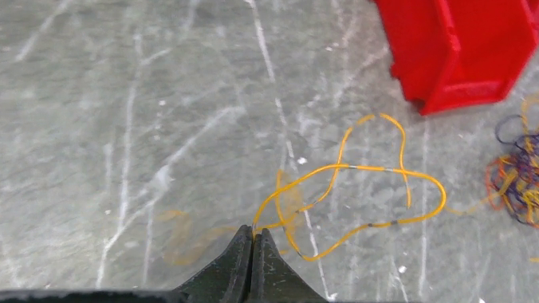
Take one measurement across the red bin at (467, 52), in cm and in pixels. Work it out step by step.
Actual span ≈ 13.1 cm
Edge pixels: (393, 57), (529, 57)
Apparent span = 529 - 393 = 136 px
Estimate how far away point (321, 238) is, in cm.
30.6
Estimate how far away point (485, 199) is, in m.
0.382
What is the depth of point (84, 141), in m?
0.252
